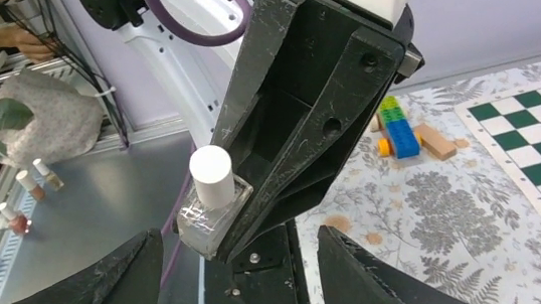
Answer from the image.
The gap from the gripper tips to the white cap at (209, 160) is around 3.1 centimeters.
